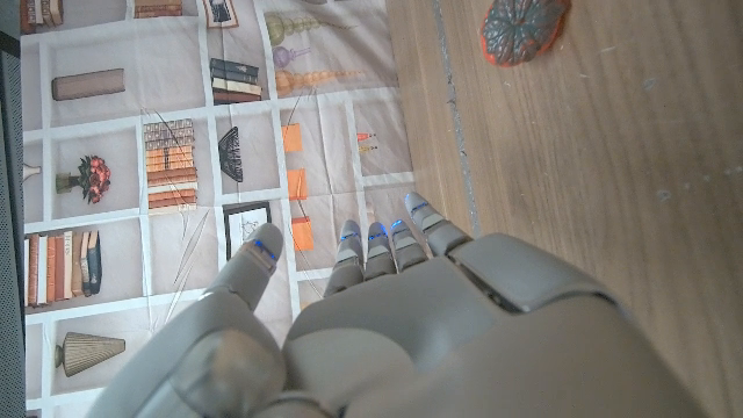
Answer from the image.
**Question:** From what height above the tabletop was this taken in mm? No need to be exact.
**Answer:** 130 mm.

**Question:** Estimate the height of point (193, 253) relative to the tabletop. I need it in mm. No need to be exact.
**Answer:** 475 mm.

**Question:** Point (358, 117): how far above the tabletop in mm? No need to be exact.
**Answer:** 100 mm.

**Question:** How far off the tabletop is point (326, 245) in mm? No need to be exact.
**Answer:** 206 mm.

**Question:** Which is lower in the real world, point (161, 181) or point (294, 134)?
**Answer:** Point (294, 134).

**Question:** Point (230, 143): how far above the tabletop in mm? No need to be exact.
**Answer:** 376 mm.

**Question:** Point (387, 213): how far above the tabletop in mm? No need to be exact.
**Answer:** 71 mm.

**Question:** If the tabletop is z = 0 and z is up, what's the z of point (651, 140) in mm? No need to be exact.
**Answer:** 0 mm.

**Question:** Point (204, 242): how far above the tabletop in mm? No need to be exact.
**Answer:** 450 mm.

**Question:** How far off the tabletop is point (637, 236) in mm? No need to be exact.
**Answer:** 0 mm.

